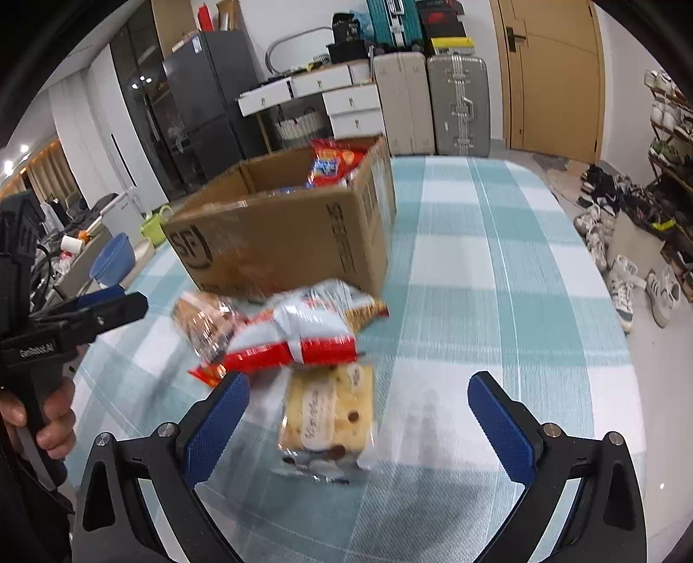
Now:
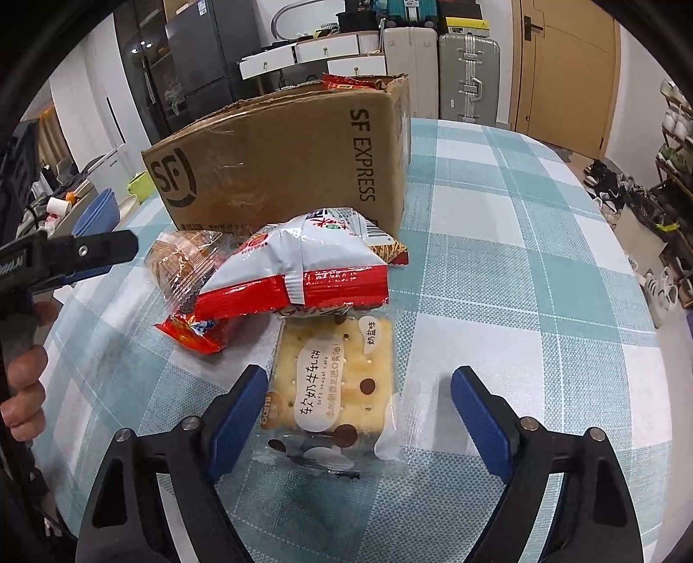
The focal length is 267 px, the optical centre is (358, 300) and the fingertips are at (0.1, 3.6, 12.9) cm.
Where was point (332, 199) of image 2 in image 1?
[322, 271]
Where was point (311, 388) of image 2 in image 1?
[313, 419]
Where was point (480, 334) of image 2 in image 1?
[448, 371]
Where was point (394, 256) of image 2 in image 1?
[376, 313]
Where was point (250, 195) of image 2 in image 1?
[257, 267]
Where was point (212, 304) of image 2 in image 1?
[237, 362]
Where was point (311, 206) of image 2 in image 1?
[306, 277]
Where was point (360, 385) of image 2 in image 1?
[348, 416]
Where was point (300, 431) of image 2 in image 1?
[306, 450]
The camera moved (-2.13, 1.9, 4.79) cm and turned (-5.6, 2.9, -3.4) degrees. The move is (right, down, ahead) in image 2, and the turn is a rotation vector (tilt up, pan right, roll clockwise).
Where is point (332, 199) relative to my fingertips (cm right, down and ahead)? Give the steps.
Match in image 1: (322, 271)
Lens distortion: too large to triangulate
Depth by eye ~ 16.6 cm
Right of the camera ~ -1.7 cm
Down from the camera ~ -6.6 cm
Offset = (right, down, depth) - fingertips = (-1.7, -6.6, 16.6) - (0.1, 3.6, 12.9) = (-1.8, -10.2, 3.7) cm
Between the fingers? no
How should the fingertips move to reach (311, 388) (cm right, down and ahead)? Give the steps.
Match in image 1: (313, 419)
Lens distortion: too large to triangulate
Depth by eye ~ 13.2 cm
Right of the camera ~ -2.5 cm
Down from the camera ~ 4.5 cm
Offset = (right, down, depth) - fingertips = (-2.5, 4.5, 13.2) - (0.1, 3.6, 12.9) = (-2.6, 0.9, 0.3) cm
Between the fingers? maybe
